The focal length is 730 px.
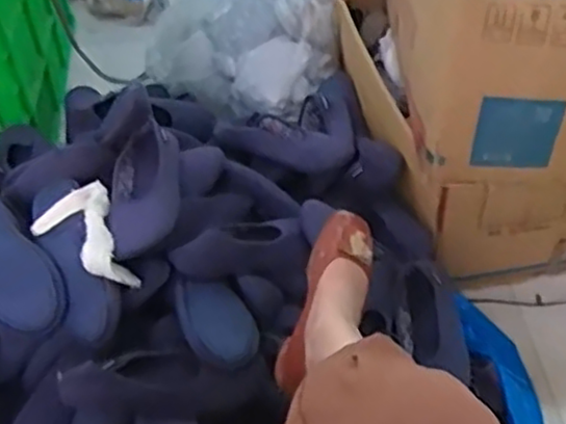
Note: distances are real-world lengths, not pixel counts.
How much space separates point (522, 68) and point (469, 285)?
1.600ft

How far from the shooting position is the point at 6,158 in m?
1.370

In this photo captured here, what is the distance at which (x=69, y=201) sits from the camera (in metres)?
1.027

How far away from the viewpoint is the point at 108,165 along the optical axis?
1088 millimetres

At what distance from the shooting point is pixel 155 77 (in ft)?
5.422

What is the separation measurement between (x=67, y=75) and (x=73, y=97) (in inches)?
15.35

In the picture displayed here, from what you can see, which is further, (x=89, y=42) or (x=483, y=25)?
(x=89, y=42)

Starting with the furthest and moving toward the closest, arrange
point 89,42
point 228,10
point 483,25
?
point 89,42 > point 228,10 > point 483,25

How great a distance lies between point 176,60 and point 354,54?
0.407 meters

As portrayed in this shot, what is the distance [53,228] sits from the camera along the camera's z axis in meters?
1.015

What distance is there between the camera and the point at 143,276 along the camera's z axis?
1018 millimetres

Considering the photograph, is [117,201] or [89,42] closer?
[117,201]

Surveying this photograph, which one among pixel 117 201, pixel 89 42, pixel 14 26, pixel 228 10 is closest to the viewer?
pixel 117 201

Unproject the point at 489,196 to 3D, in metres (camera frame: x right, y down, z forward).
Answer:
(0.316, -0.023, 1.103)

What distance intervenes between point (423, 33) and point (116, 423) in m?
0.689

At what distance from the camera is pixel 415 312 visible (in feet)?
3.688

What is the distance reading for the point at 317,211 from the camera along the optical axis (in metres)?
1.132

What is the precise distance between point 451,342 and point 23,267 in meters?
0.591

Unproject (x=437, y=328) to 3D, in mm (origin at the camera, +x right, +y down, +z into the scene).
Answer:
(222, 168, 1042)

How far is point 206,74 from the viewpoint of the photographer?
5.194ft

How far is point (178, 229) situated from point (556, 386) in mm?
651

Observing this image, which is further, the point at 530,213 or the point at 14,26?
the point at 14,26

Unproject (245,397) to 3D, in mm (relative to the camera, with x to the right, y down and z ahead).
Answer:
(-50, 248, 977)
